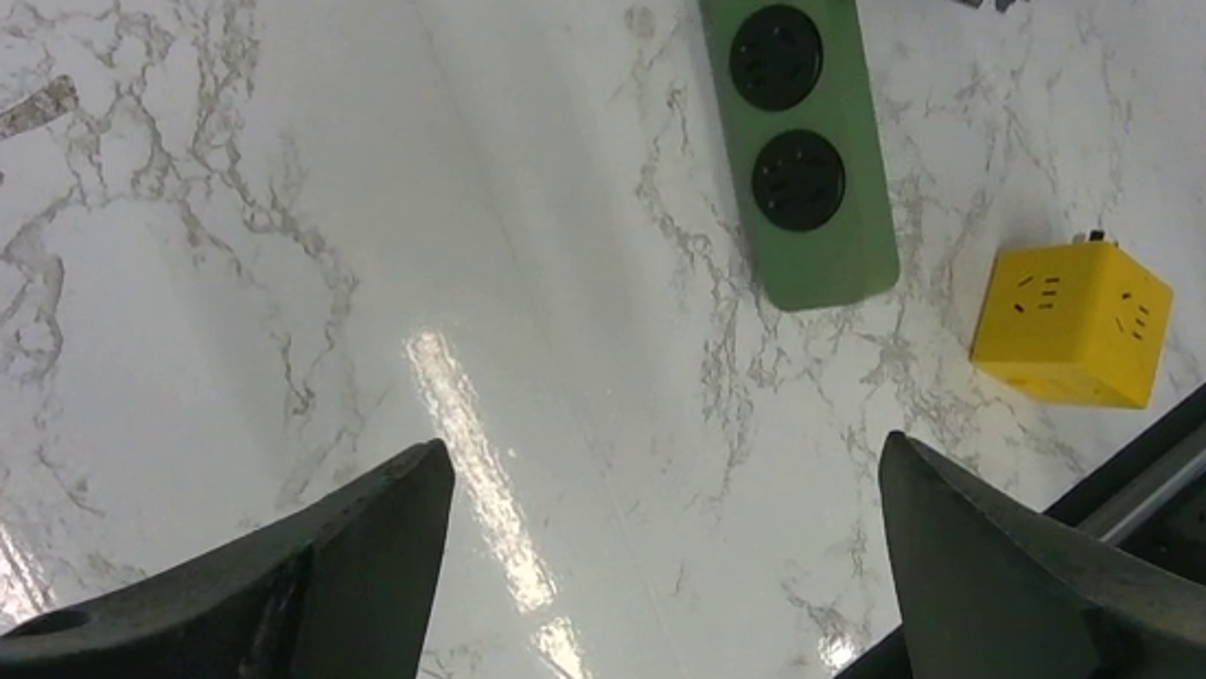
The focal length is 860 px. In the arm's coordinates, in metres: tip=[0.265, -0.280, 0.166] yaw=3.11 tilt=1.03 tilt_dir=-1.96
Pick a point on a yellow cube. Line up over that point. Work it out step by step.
Yellow cube: at (1075, 318)
Where the gripper would land: (436, 435)
Offset right in the image ≈ 0.261 m
Offset up in the image ≈ 0.045 m
Image right, in the arm's axes = (cos(yaw), sin(yaw)) = (cos(3.11), sin(3.11)) = (-1.000, 0.032)
Image up, in the arm's axes = (-sin(yaw), cos(yaw)) = (-0.032, -1.000)
Move = offset right × image right + offset up × image up = 0.261 × (-1.000, 0.032) + 0.045 × (-0.032, -1.000) = (-0.262, -0.037) m
Goal = tip + move = (0.265, -0.280) + (-0.262, -0.037) = (0.003, -0.317) m
Distance to move = √((-0.262)² + (-0.037)²) = 0.265 m
Already lined up (within 0.02 m)? 0.265 ≥ 0.02, so no
